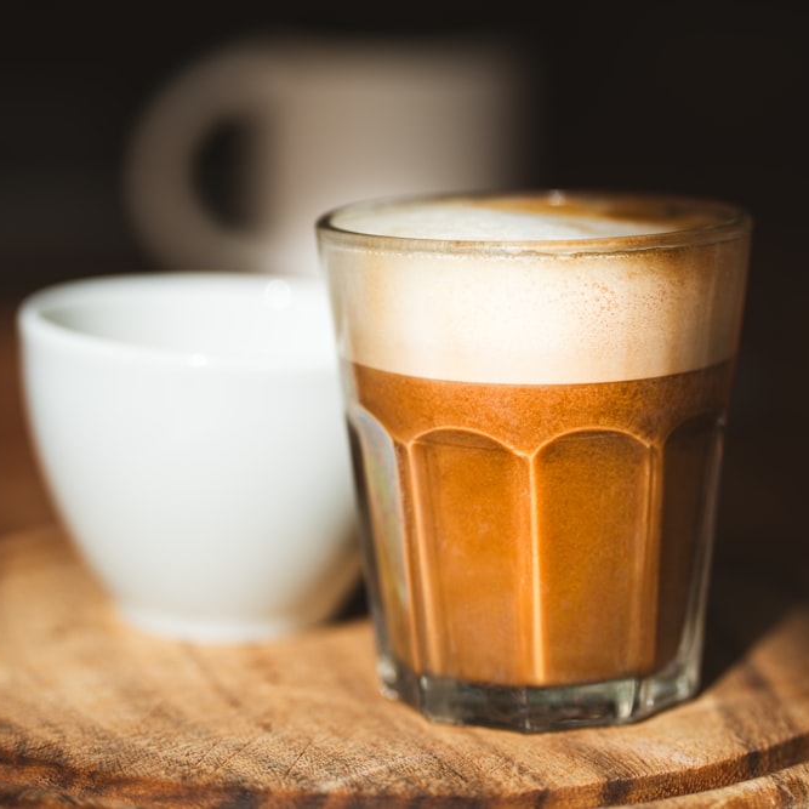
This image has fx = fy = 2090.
[request] The coffee in glass at (536, 443) length?
(1) 0.092 m
(2) 0.039 m
(3) 0.060 m
[reply] 1
[request] Which of these is bigger in the real scene: the glass rim at (650, 203) or the blurred white mug at (322, 136)?
(1) the glass rim
(2) the blurred white mug
[reply] 2
[request] Can u tell how long the thick glass base at (539, 700) is
(1) 0.101 m
(2) 0.343 m
(3) 0.055 m
(4) 0.186 m
[reply] 3
[request] I'd like the distance from the camera to the glass rim at (650, 203).
(1) 0.393 m
(2) 0.100 m
(3) 0.050 m
(4) 0.198 m
[reply] 1
